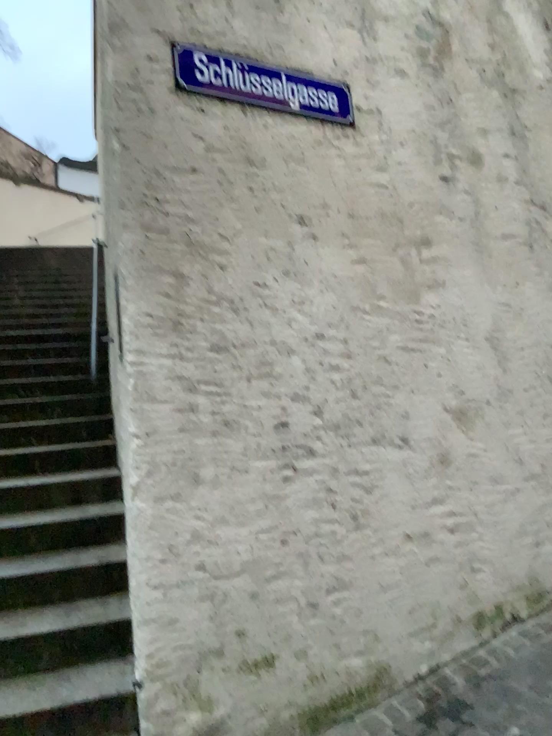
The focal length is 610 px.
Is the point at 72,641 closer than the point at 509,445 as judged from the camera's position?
Yes

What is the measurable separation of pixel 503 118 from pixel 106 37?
2279 mm

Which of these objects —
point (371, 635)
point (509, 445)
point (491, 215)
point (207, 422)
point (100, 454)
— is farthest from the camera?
point (100, 454)

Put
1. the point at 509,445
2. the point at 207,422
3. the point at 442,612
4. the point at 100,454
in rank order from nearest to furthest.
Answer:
1. the point at 207,422
2. the point at 442,612
3. the point at 509,445
4. the point at 100,454

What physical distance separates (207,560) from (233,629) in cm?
26

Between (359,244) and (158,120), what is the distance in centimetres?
103

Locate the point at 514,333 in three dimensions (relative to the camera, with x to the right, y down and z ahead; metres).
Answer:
(1.27, -0.14, 3.23)

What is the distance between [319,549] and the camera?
2.40m

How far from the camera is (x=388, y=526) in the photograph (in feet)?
8.52

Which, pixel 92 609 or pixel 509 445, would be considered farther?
pixel 509 445

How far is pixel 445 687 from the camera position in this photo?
8.21ft

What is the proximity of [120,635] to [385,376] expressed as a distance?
163cm

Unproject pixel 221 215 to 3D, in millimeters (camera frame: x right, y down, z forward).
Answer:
(-216, -583, 2471)

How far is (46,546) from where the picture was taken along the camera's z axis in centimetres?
310

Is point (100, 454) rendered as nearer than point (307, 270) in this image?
No

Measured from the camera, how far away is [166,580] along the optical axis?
209 cm

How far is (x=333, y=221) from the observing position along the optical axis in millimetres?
2758

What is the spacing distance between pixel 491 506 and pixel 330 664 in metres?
1.12

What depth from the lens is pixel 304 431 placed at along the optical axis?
248 cm

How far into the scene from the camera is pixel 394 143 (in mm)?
3053

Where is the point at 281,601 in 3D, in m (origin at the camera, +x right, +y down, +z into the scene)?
(0.03, 0.90, 2.29)

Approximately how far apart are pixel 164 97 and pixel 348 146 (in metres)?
0.92

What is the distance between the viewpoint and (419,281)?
296 centimetres
